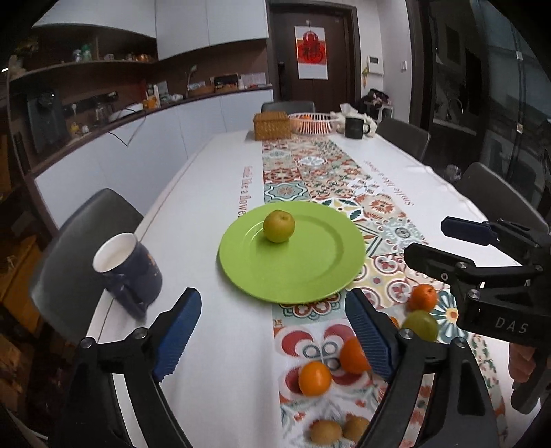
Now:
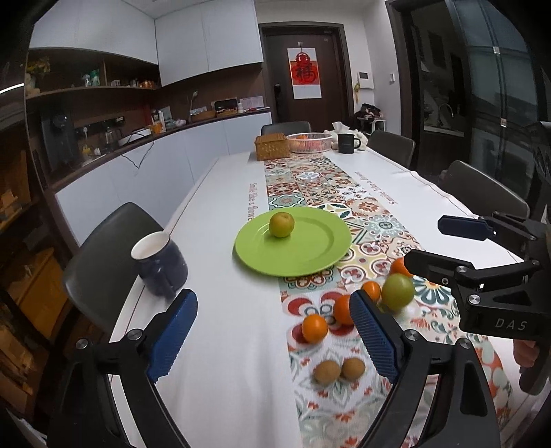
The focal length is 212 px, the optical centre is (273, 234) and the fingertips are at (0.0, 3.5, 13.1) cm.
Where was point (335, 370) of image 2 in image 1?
[335, 432]
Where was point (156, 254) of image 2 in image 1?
[120, 266]
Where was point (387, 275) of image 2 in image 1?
[406, 306]
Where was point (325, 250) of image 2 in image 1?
[332, 264]
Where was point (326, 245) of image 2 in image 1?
[333, 257]
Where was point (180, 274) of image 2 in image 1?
[152, 286]
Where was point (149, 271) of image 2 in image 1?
[113, 286]
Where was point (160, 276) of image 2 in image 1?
[124, 294]
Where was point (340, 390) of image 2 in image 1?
out of view
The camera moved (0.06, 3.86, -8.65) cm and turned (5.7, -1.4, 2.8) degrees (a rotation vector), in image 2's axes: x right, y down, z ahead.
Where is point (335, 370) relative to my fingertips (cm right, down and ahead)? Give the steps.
Match in image 1: (335, 432)
Lens distortion: too large to triangulate
Depth ≈ 18.2 cm
Right of the camera ≈ 6.5 cm
Down from the camera ≈ 14.3 cm
Offset = (right, down, depth) - fingertips = (6.5, 14.3, 18.2) - (0.0, 3.5, 13.1) = (6.5, 10.8, 5.1) cm
Between the fingers? no
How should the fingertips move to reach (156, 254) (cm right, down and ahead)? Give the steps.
Match in image 1: (120, 266)
Lens distortion: too large to triangulate
Depth ≈ 29.0 cm
Right of the camera ≈ -18.0 cm
Down from the camera ≈ 3.1 cm
Offset = (right, down, depth) - fingertips = (-18.0, 3.1, 29.0) - (0.0, 3.5, 13.1) = (-18.0, -0.4, 15.9) cm
Between the fingers? no
